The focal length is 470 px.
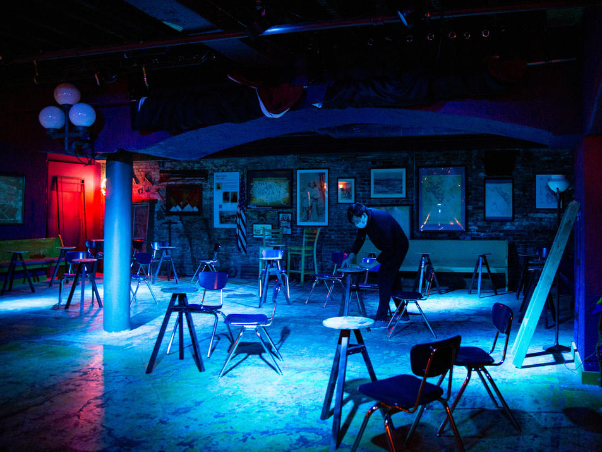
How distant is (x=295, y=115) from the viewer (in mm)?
5266

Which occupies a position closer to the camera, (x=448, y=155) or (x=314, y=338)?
(x=314, y=338)

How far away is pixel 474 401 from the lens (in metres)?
3.78

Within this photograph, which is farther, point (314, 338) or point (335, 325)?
point (314, 338)

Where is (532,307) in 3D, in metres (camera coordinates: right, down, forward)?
(2.26, 0.80, 4.55)

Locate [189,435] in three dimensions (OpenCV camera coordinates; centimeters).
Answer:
(-76, 143, 318)

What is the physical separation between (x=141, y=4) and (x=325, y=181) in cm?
730

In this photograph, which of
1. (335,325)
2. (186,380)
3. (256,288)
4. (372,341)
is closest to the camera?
(335,325)

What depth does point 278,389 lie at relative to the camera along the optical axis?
13.3 feet

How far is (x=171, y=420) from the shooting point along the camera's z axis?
11.2ft

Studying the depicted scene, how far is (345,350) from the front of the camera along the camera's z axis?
3291 millimetres

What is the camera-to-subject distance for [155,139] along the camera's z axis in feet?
18.8

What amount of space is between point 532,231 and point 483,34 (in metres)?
6.47

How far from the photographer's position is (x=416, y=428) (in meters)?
3.28

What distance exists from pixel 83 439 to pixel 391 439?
81.2 inches

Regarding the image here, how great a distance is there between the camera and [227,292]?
913 cm

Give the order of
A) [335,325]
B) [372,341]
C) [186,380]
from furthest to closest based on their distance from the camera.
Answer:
1. [372,341]
2. [186,380]
3. [335,325]

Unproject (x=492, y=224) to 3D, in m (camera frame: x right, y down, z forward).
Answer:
(4.01, -0.03, 9.73)

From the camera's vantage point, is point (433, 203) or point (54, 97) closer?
point (54, 97)

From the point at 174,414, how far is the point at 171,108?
11.0ft

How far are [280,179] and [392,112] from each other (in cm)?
627

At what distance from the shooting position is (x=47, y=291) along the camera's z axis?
9.45 m

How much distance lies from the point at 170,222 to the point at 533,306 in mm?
9274
